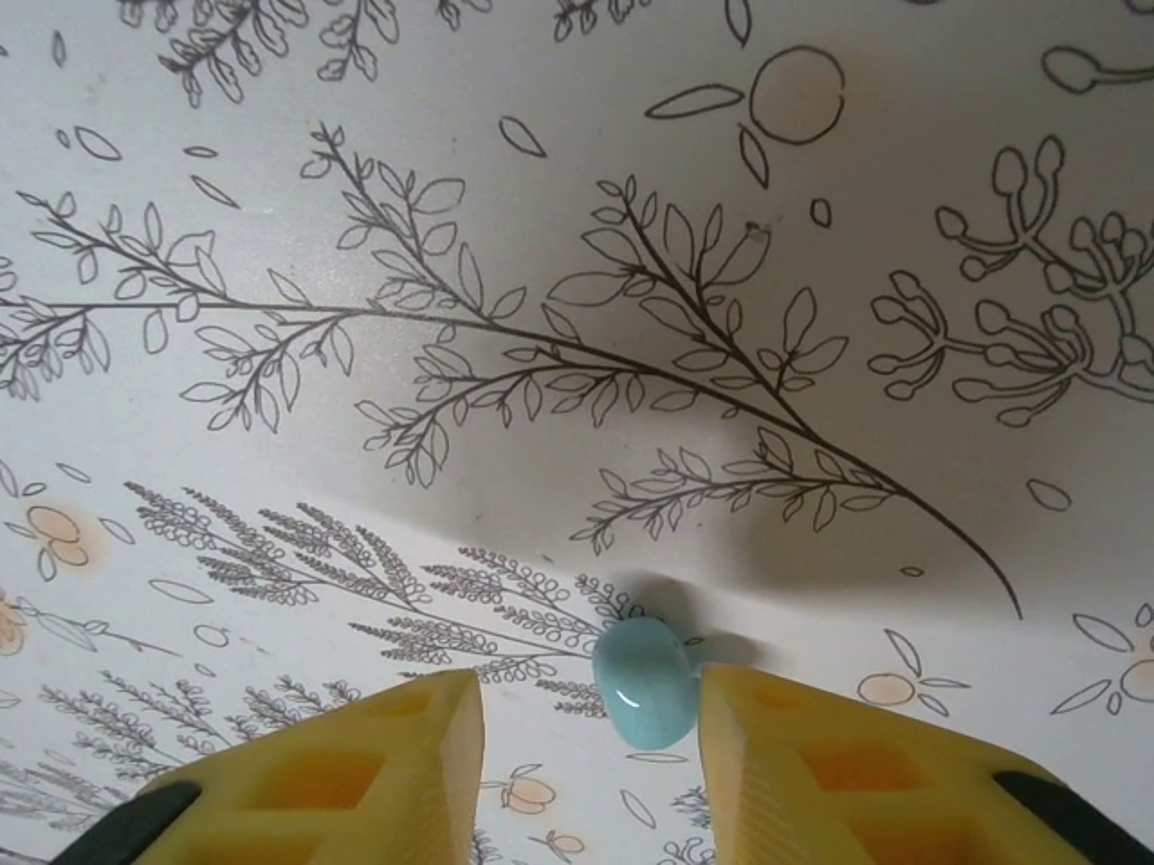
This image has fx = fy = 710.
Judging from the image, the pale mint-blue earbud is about 0.8 inches long.
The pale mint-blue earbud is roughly 0.6 inches across.
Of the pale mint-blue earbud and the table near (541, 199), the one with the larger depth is the pale mint-blue earbud.
